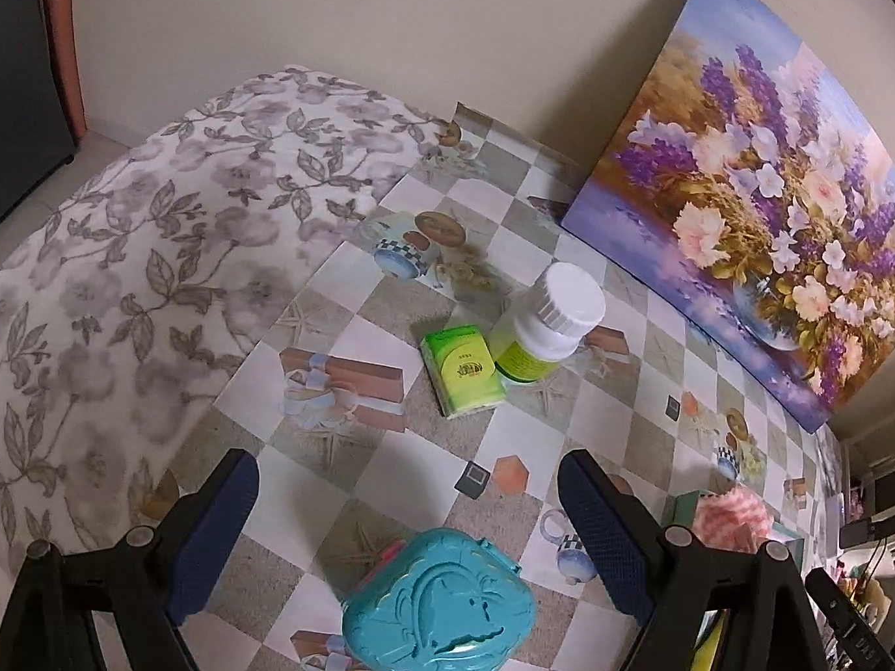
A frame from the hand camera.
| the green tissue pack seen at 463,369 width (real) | 51 mm |
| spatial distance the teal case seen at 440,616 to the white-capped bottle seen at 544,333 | 182 mm |
